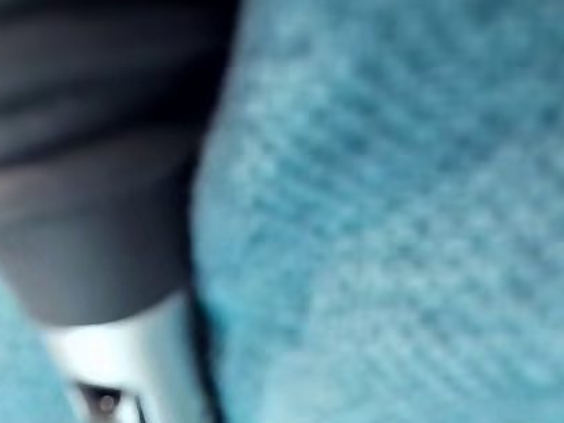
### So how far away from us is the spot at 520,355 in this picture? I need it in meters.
0.057 m

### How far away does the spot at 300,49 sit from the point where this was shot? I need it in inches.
2.3 in

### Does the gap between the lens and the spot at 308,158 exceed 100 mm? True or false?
false

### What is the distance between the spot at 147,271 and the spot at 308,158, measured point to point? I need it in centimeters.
2.9 cm

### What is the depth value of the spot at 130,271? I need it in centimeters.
6.0 cm

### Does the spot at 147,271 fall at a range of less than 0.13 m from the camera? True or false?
true

